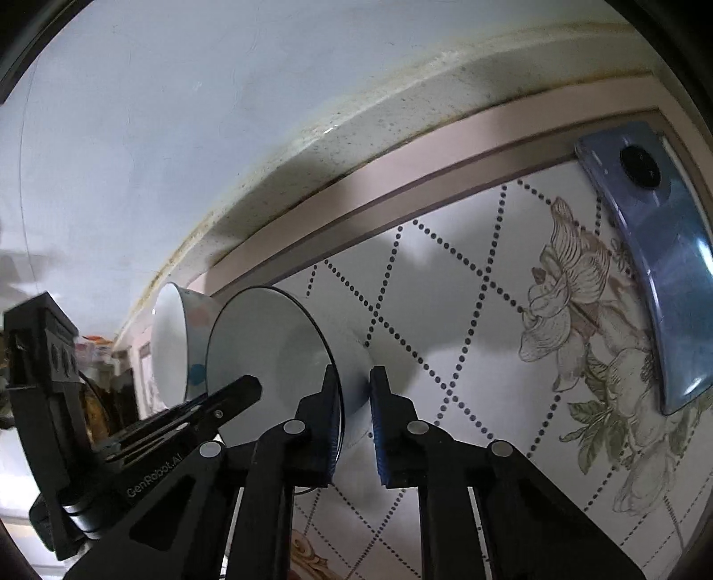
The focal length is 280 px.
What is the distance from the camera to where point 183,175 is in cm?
15.1

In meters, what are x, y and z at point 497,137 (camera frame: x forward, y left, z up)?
(0.123, -0.083, 0.096)

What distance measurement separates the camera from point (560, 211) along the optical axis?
10.6 centimetres

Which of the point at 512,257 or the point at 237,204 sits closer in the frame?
the point at 512,257

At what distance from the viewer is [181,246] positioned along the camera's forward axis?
23.4 centimetres

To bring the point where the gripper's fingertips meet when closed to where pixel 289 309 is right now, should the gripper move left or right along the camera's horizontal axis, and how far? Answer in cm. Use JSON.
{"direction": "left", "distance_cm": 4.0}

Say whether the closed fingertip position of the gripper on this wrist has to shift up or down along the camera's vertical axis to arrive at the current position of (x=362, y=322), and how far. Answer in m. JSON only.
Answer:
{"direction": "up", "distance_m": 0.025}

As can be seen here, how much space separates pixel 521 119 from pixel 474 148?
0.127 ft

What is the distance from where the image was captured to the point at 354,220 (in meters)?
0.173

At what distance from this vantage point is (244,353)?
16.6 centimetres

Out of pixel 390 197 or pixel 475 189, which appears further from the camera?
pixel 390 197

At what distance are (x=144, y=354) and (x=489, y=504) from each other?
1.966ft

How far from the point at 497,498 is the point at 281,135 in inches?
7.99

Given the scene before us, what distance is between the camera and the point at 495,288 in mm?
124

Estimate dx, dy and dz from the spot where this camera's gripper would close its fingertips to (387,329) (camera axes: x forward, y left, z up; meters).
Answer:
(0.026, -0.017, 0.022)

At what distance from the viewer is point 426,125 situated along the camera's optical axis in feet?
0.470

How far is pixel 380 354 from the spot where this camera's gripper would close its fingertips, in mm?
31

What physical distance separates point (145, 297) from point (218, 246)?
0.188 m

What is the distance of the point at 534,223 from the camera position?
11.4 centimetres

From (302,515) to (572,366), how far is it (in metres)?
0.227

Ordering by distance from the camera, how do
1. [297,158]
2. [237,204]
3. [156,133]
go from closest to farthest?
[156,133], [297,158], [237,204]

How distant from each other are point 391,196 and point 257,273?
12.9cm

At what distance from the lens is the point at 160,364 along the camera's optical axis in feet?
0.712

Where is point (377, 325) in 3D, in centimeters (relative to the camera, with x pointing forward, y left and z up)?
(15.9, -1.3, -1.3)

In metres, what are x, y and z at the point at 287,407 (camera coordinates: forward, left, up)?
(0.173, 0.046, -0.070)

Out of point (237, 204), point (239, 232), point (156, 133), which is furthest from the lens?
point (239, 232)

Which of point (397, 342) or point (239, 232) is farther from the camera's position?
point (239, 232)
